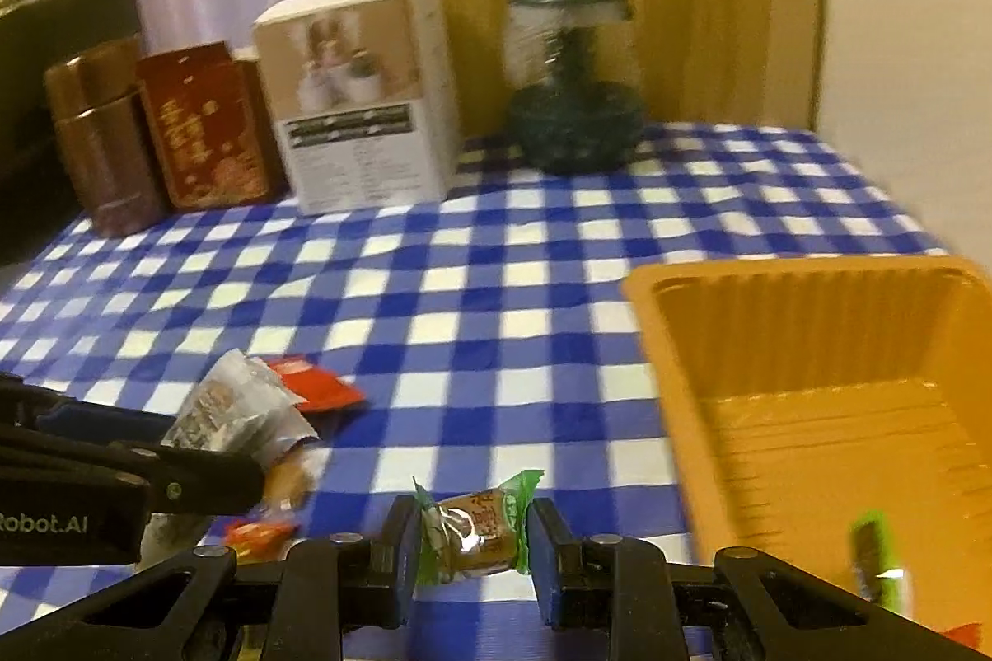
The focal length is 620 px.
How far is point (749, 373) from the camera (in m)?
0.290
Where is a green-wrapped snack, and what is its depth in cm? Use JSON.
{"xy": [476, 532], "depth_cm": 13.9}
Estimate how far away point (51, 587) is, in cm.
24.5
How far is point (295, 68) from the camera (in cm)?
44.5
